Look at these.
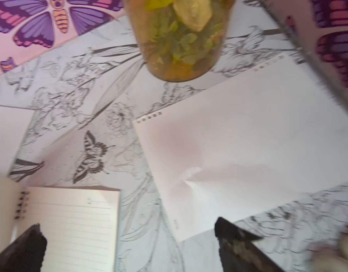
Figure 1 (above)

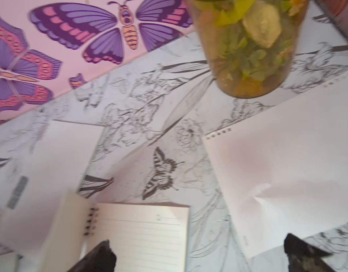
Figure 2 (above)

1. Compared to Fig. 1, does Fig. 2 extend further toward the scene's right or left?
left
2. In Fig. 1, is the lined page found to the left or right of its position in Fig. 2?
left
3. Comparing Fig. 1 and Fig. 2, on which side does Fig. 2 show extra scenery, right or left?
left
